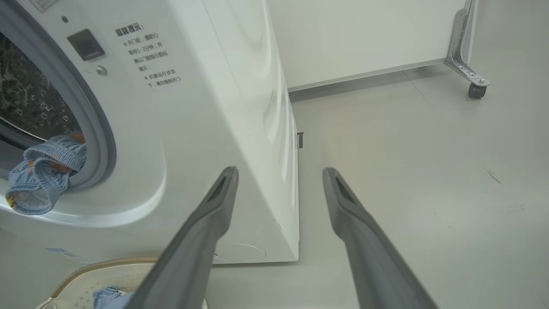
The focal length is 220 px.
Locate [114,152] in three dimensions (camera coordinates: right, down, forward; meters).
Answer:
(-0.186, -0.002, 0.247)

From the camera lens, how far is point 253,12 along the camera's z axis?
0.332 metres

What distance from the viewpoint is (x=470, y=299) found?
0.329m

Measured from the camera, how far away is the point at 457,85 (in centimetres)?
70.2

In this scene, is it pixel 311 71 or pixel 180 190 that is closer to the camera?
pixel 180 190

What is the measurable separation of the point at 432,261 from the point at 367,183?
0.195 m

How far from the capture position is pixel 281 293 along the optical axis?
15.75 inches

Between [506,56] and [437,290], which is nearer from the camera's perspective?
[437,290]

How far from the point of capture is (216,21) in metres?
0.190

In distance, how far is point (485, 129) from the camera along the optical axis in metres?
0.549

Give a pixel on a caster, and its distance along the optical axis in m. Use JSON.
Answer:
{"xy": [475, 88], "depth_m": 0.627}

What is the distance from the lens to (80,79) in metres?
0.183

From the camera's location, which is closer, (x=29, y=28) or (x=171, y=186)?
(x=29, y=28)

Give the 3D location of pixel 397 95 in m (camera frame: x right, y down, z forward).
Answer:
(0.417, -0.201, 0.743)

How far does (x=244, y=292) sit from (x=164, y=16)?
45.2 centimetres

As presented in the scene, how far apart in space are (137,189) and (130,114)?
12.9 cm

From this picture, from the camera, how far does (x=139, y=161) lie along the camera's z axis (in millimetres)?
252

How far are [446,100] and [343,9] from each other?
1.368 feet
